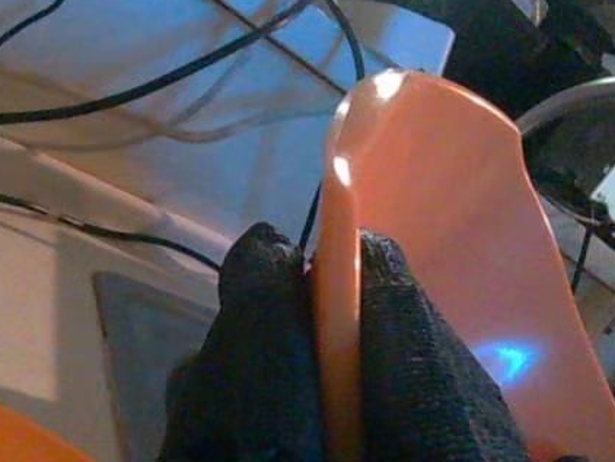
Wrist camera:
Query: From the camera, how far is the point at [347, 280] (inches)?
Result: 2.8 inches.
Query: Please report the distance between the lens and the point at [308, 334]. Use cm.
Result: 6.7 centimeters.
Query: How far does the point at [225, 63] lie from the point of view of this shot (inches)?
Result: 16.6 inches.
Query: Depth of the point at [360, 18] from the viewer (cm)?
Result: 44.5 centimeters.
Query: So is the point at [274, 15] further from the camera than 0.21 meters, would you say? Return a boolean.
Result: True
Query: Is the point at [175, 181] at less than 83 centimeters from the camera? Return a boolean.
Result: True
